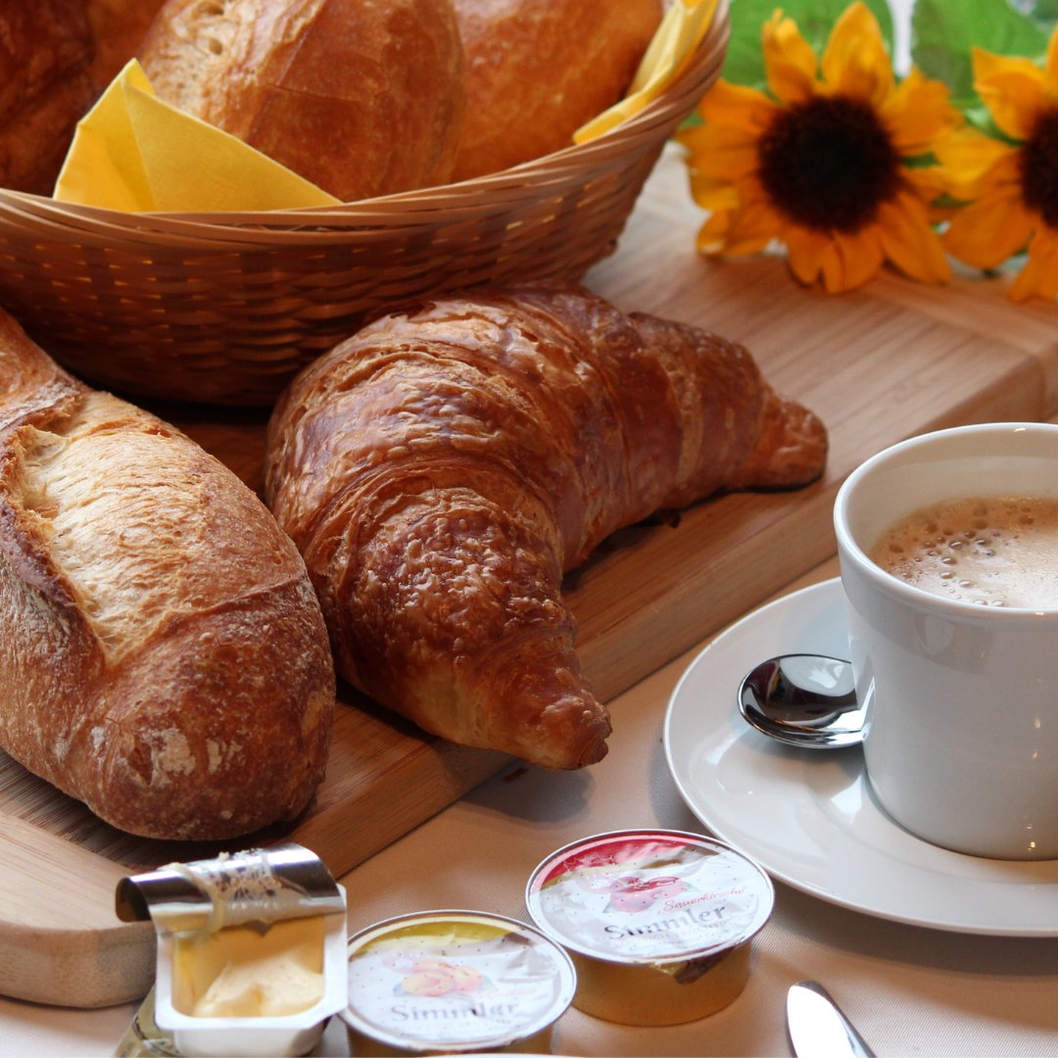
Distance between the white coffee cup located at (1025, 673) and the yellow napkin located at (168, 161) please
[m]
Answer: Roughly 0.260 meters
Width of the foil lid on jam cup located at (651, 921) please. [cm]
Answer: Roughly 4.6 centimeters
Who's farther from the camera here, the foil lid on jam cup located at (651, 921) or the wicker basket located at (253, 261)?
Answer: The wicker basket
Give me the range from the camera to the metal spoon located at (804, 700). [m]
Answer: Roughly 0.577 meters
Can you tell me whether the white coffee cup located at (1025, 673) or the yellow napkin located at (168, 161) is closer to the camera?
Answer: The white coffee cup
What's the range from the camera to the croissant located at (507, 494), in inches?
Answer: Roughly 23.5 inches
